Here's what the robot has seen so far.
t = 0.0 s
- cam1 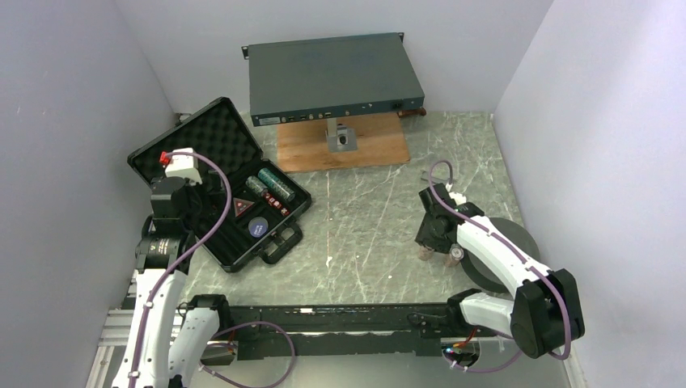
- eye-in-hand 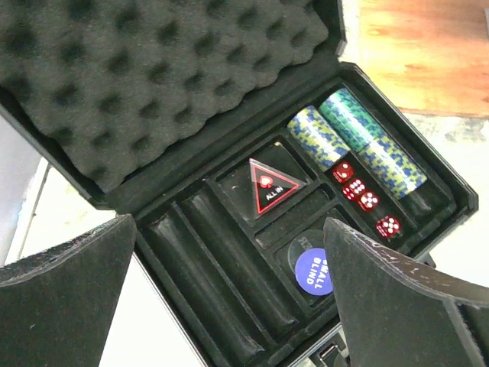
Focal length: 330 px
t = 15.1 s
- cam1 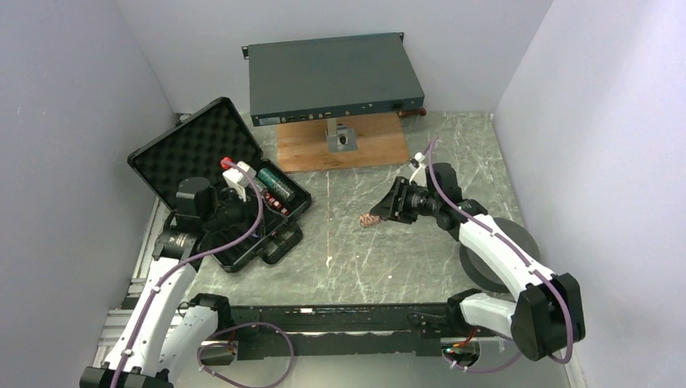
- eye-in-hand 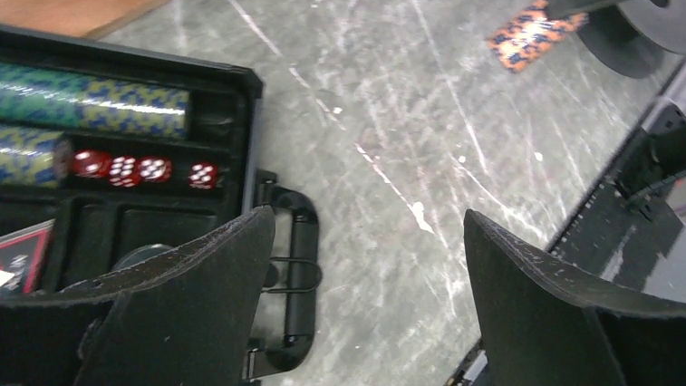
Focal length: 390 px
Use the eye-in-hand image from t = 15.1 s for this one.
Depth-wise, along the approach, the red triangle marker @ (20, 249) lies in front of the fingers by 0.04m.
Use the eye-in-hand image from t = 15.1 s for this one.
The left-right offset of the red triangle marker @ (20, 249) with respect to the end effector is 0.24m to the left.
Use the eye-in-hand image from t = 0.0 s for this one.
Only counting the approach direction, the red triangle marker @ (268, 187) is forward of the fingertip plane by 0.15m.
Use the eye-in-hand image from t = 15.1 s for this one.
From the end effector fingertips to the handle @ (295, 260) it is 0.18m.
